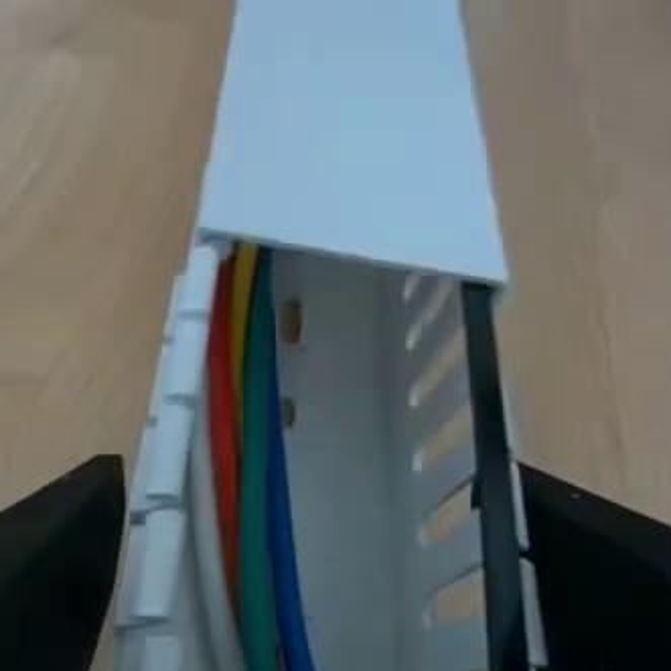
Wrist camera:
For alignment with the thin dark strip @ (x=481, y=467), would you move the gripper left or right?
Right, no doubt.
